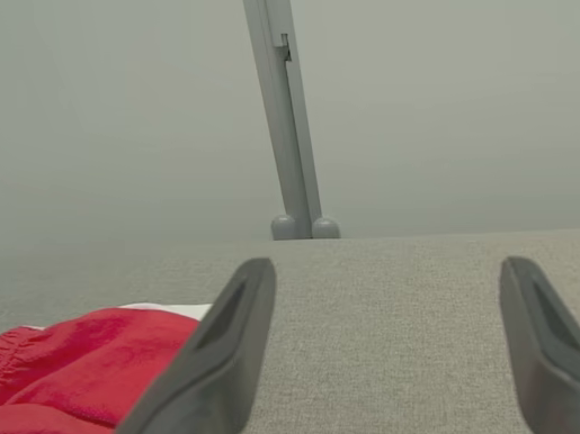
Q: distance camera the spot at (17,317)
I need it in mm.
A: The spot at (17,317) sits about 454 mm away.
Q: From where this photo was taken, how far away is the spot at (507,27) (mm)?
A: Approximately 641 mm.
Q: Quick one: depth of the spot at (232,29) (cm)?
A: That's 74.2 cm.
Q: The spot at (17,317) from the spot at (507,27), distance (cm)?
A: roughly 58.7 cm
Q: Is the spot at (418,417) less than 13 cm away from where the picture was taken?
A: no
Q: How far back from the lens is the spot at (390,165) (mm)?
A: Looks like 760 mm.
